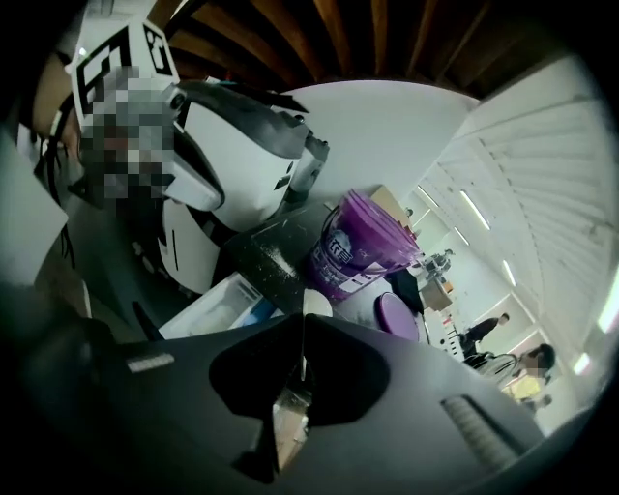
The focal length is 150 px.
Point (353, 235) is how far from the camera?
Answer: approximately 20.7 cm
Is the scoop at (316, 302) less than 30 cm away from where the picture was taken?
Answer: yes
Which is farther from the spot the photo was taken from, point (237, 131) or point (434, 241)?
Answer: point (434, 241)
